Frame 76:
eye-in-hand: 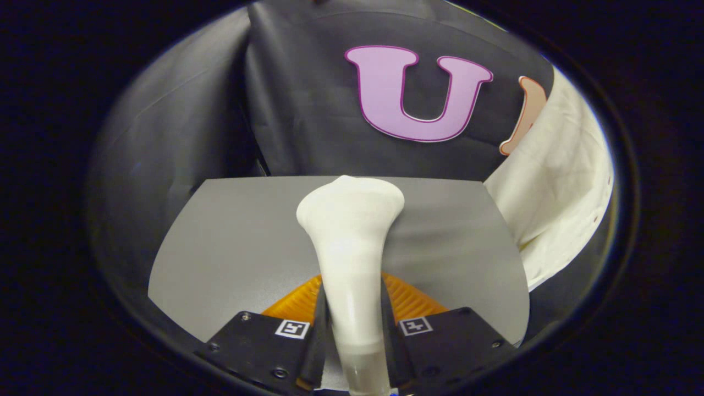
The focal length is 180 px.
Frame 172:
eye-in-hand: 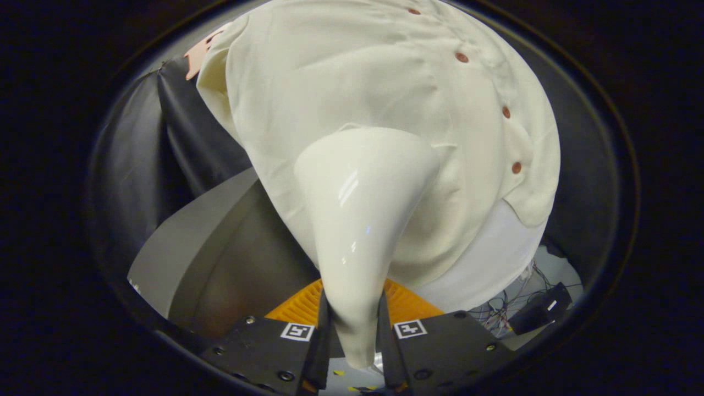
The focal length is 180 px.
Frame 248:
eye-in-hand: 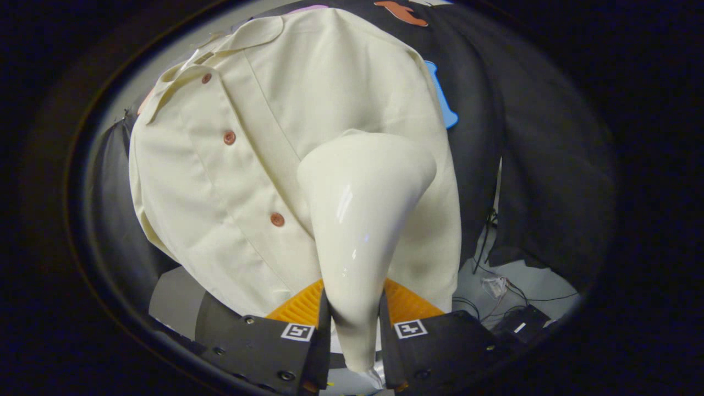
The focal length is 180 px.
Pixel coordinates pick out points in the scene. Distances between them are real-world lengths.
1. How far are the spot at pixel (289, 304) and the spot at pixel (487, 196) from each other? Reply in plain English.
The segment joining the spot at pixel (289, 304) and the spot at pixel (487, 196) has a length of 80.7 cm.
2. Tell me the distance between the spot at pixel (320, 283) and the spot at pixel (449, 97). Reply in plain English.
Going straight from the spot at pixel (320, 283) to the spot at pixel (449, 97) covers 61.9 cm.
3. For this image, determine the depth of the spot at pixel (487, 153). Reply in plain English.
Looking through the camera, the spot at pixel (487, 153) is about 48.4 cm away.
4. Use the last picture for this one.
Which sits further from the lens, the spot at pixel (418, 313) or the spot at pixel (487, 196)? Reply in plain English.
Out of the spot at pixel (487, 196) and the spot at pixel (418, 313), the one further from the camera is the spot at pixel (487, 196).
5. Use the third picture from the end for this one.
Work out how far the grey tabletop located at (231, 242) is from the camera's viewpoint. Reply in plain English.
The z-distance from the camera to the grey tabletop located at (231, 242) is 20.7 cm.
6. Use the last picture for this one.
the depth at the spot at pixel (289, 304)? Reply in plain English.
In camera coordinates, the spot at pixel (289, 304) has a depth of 9.2 cm.
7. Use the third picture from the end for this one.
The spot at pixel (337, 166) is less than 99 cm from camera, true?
yes
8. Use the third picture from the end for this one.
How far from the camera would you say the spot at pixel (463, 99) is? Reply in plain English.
Measured from the camera, the spot at pixel (463, 99) is 31.8 cm away.
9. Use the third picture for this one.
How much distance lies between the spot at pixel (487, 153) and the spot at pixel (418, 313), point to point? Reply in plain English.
The segment joining the spot at pixel (487, 153) and the spot at pixel (418, 313) has a length of 64.7 cm.
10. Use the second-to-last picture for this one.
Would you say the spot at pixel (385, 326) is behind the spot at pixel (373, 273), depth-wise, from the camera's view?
no
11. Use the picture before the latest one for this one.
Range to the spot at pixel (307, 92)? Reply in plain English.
The range from the camera to the spot at pixel (307, 92) is 12.8 cm.
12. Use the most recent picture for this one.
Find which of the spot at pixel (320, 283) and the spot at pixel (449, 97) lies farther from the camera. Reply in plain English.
Of the spot at pixel (320, 283) and the spot at pixel (449, 97), the one with the larger depth is the spot at pixel (449, 97).
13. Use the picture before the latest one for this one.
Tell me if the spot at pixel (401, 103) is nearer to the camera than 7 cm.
no
